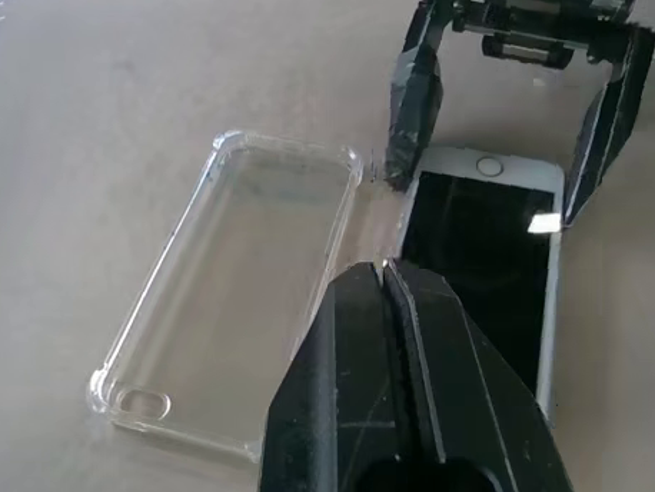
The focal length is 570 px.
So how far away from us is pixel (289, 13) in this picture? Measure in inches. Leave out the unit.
11.6

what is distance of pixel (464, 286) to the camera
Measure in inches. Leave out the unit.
7.5

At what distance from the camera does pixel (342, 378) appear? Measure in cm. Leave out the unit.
6.5

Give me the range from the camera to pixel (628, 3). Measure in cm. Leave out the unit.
19.8

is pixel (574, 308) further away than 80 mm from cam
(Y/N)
Y

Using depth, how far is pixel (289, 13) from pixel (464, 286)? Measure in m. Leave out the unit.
0.184

